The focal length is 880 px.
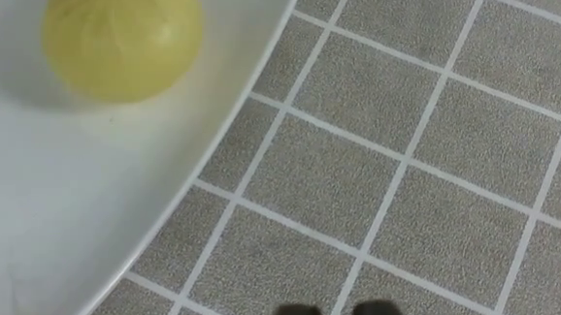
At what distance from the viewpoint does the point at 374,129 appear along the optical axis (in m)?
0.324

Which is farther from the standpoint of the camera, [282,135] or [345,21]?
[345,21]

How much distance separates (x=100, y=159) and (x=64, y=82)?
0.099 ft

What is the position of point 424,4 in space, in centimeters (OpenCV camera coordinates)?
(5.7, -6.1, 34.8)

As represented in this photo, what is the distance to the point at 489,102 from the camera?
0.329 m

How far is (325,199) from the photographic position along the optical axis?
12.31 inches

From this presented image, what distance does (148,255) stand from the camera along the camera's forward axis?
1.001 feet

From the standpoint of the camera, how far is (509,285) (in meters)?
0.299

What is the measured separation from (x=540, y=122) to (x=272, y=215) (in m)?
0.106

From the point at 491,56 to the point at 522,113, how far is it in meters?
0.027

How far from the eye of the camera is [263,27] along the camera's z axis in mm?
323

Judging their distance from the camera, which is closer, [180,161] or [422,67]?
[180,161]

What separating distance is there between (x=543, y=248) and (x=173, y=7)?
15.3cm

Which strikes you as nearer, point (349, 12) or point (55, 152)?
point (55, 152)

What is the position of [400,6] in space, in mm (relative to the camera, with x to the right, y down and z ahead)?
(48, -60, 348)

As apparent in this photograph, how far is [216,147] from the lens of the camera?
32.2cm

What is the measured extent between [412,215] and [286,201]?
0.045 metres

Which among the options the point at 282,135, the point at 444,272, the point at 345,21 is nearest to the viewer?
the point at 444,272

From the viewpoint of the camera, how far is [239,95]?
30.8cm

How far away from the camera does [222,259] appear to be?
11.98 inches

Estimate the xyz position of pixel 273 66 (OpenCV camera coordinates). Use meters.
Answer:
(-0.003, -0.035, 0.336)

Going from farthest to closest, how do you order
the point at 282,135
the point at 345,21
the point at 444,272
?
1. the point at 345,21
2. the point at 282,135
3. the point at 444,272

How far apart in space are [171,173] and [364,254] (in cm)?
7.2
